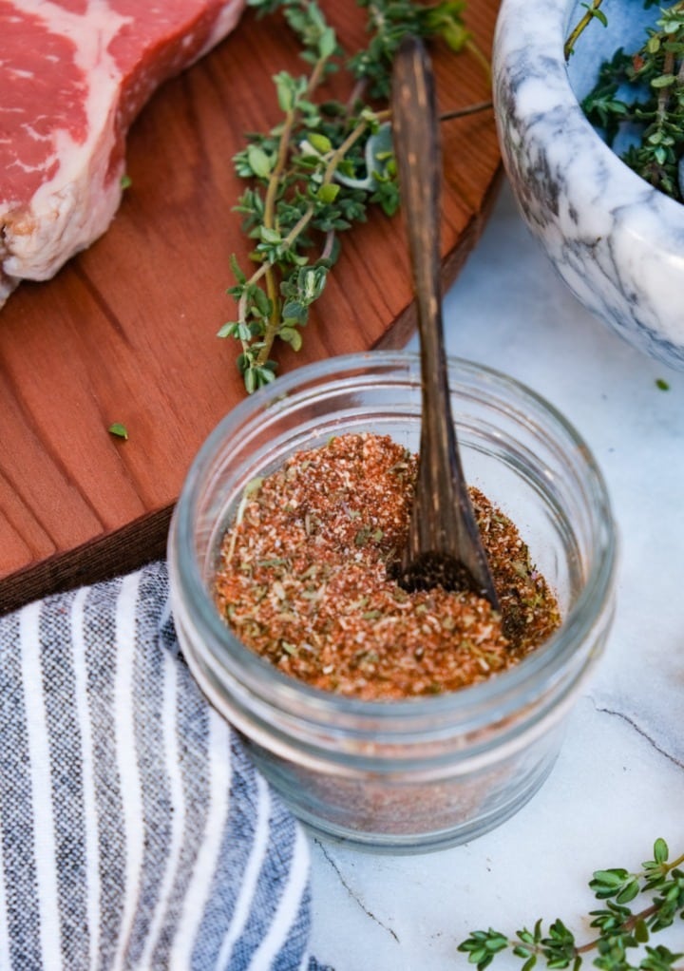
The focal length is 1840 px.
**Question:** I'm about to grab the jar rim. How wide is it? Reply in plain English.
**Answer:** Close to 0.070 metres.

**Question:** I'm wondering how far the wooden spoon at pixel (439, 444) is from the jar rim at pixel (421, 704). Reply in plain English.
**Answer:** Best guess: 0.045 metres.

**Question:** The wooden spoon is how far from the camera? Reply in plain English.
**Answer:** Maybe 0.298 metres.

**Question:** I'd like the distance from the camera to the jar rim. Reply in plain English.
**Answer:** It's about 0.277 metres away.

